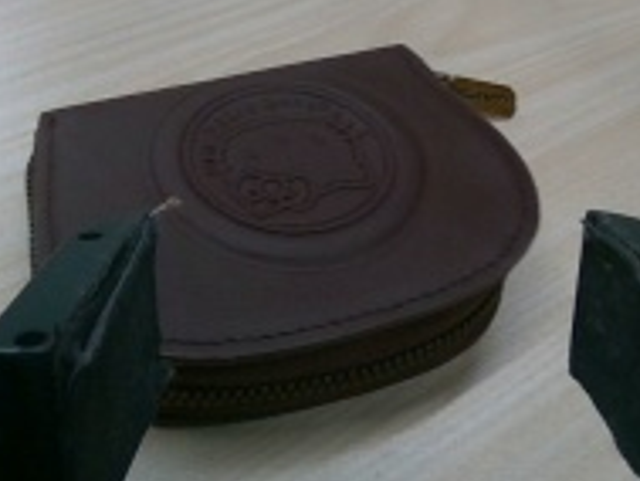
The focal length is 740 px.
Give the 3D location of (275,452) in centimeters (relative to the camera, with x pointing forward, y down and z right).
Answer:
(14.4, 4.1, -0.9)

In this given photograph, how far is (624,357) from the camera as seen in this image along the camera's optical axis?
0.09m

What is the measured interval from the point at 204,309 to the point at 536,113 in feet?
0.43

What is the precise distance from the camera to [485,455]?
14.8 centimetres

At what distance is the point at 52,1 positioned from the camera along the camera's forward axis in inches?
9.31

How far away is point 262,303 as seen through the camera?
140 millimetres

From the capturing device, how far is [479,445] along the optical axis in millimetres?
149

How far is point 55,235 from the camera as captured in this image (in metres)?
0.14

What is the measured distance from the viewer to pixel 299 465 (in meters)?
0.14

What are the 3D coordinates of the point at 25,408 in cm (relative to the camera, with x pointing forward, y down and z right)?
(6.6, 1.5, -2.6)

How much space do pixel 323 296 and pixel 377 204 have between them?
0.090 feet

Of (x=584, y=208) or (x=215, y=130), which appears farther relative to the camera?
(x=584, y=208)

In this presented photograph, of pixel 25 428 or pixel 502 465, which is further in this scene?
pixel 502 465

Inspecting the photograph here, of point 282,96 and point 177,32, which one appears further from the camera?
point 177,32

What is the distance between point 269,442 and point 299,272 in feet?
0.11

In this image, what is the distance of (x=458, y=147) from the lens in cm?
17.3

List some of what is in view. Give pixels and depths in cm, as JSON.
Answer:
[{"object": "brown zipped leather coin pouch", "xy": [292, 211], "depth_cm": 15.5}]
